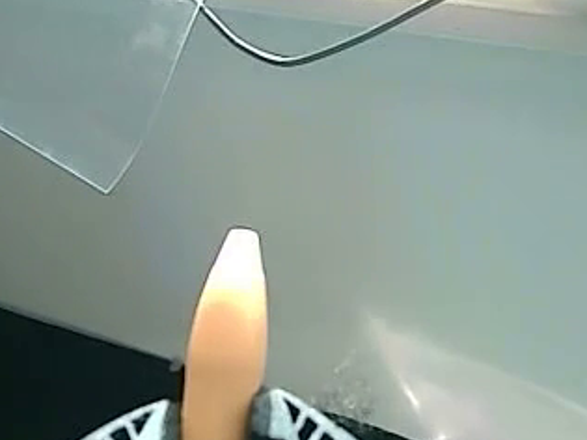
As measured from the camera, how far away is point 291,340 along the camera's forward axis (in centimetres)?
48.3

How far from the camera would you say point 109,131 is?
45.1 centimetres

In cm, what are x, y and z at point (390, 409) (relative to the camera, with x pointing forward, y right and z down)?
(47.5, 5.6, 10.8)

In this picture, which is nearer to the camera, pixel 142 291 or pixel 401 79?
pixel 401 79

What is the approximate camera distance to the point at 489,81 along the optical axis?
13.66 inches

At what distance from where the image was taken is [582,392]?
1.320 feet

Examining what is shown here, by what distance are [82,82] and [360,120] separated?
0.153 meters

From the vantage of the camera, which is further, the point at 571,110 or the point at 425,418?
the point at 425,418

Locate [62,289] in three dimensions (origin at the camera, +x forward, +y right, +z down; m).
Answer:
(0.559, -0.155, 0.047)

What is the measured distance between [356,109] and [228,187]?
91mm

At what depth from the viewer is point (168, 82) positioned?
1.380 feet

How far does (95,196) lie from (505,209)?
236 mm

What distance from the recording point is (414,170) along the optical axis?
1.263ft

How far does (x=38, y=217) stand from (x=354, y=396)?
22.6cm

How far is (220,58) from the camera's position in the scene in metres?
0.402

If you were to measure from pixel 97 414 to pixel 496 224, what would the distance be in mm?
280

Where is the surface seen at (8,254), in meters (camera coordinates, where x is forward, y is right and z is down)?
(0.565, -0.193, 0.023)

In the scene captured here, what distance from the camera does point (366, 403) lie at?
1.583 ft

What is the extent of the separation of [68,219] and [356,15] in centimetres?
24.0

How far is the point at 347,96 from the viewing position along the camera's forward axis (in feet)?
1.251

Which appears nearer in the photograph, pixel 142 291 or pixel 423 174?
pixel 423 174
